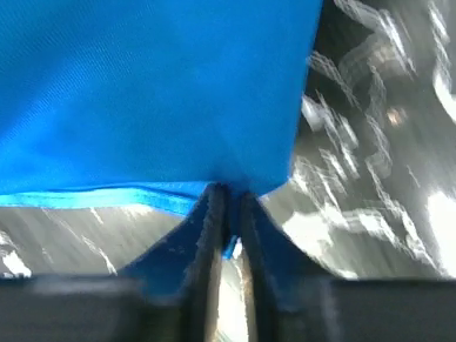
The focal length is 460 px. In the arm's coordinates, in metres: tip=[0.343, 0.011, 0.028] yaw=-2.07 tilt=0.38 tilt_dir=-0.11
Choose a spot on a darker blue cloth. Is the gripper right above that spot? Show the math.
Darker blue cloth: pixel (85, 27)
Going straight down, the gripper lands at: (229, 201)
Offset right in the image ≈ -0.044 m
Offset up in the image ≈ 0.053 m
Image right, in the arm's axes = (cos(yaw), sin(yaw)) = (cos(-2.07), sin(-2.07)) = (-0.479, -0.878)
Image up, in the arm's axes = (-sin(yaw), cos(yaw)) = (0.878, -0.479)
Move = offset right × image right + offset up × image up = -0.044 × (-0.479, -0.878) + 0.053 × (0.878, -0.479) = (0.068, 0.013) m
Goal = tip + move = (0.343, 0.011) + (0.068, 0.013) = (0.411, 0.024) m
Length of the move = √(0.068² + 0.013²) = 0.069 m
Lined up (within 0.02 m)? 0.069 ≥ 0.02, so no
